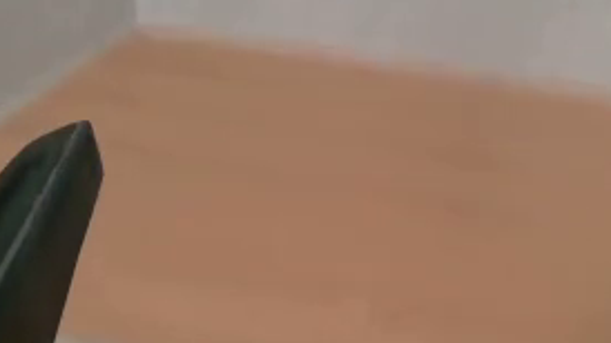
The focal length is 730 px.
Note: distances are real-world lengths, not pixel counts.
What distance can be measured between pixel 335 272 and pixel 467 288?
102 mm

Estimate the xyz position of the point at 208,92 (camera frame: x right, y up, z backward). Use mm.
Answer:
(-110, 90, -828)

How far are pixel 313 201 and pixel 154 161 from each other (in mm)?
164

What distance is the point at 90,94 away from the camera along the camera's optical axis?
2.666 ft

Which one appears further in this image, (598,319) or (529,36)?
(529,36)

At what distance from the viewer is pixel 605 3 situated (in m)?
0.867

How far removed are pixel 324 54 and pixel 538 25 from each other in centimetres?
27.4

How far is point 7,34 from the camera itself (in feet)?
2.685

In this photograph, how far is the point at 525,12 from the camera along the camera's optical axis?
0.902 m

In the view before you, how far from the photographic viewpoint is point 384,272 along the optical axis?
567mm

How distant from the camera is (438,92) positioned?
849mm

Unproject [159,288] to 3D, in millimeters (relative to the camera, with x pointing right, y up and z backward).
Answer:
(-110, -89, -545)

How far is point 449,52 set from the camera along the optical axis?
959 mm

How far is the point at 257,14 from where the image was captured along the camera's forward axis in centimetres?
101.1

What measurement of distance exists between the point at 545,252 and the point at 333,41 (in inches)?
19.15

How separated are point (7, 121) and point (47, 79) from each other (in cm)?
11.0

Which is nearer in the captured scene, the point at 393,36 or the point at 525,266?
the point at 525,266

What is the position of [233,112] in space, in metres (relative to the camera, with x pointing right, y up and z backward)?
(-0.078, 0.063, -0.788)

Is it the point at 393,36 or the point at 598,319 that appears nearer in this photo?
the point at 598,319

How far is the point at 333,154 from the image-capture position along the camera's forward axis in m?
0.721

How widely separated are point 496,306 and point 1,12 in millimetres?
617
